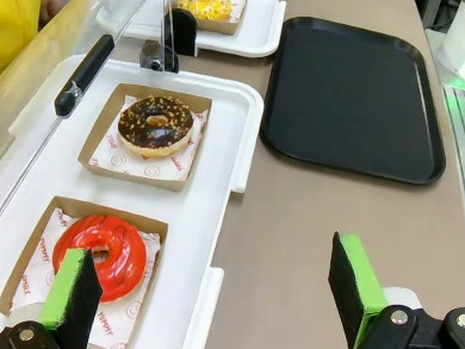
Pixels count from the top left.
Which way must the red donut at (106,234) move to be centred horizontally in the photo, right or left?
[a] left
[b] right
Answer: b
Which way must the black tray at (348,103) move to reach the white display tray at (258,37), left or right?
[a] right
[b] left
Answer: b
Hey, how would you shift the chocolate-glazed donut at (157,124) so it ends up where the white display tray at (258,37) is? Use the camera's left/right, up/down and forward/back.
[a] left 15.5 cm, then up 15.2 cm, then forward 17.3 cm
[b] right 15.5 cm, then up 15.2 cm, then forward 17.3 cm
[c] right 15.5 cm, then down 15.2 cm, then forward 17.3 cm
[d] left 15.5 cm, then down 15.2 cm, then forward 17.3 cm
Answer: b
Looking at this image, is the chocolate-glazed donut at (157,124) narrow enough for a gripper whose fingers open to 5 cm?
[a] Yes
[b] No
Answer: b
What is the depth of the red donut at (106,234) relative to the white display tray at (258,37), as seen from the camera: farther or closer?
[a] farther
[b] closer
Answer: b
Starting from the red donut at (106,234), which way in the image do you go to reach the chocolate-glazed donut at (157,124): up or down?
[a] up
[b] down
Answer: a
